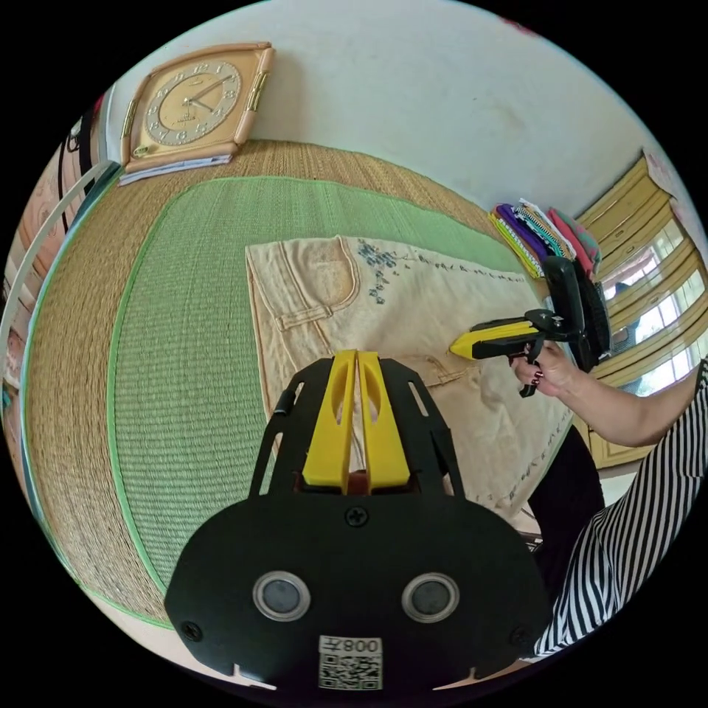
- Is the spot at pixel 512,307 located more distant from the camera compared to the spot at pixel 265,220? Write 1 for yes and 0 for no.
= 1
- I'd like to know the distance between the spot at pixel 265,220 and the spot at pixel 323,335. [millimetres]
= 240
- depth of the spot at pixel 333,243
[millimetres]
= 309
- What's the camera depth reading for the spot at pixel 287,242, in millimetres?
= 279
